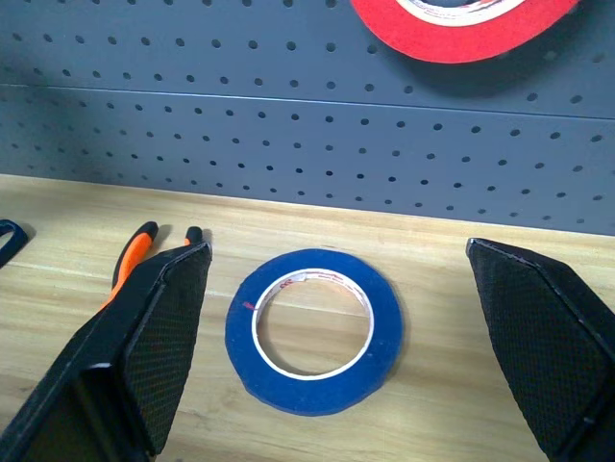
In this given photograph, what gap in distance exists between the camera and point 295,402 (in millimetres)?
206

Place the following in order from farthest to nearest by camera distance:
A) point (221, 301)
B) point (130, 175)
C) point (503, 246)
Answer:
point (130, 175), point (221, 301), point (503, 246)

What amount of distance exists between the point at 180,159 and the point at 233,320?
6.40 inches

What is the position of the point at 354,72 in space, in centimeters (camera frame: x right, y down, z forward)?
(3.4, -10.4, 24.8)

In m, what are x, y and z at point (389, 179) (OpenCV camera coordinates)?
(0.072, -0.042, 0.310)

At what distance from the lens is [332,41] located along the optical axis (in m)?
0.236

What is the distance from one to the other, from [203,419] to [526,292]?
193mm

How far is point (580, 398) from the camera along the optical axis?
6.2 cm

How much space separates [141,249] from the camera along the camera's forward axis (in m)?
0.283

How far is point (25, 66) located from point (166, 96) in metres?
0.113

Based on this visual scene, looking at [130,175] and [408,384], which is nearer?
[408,384]

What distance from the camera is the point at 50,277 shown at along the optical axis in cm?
29.0

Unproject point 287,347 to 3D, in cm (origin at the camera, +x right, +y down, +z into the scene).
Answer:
(-0.9, 7.4, 24.0)

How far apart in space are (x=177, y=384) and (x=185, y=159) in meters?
0.288

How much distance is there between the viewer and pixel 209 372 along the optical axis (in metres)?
0.230

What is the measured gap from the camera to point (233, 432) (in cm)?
20.7

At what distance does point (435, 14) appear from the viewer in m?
0.193

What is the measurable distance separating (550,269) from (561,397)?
0.079 feet

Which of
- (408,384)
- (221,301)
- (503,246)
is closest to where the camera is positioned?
(503,246)

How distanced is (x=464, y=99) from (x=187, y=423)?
0.850ft

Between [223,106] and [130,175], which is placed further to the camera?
[130,175]

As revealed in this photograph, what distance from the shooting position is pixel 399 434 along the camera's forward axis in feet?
0.658
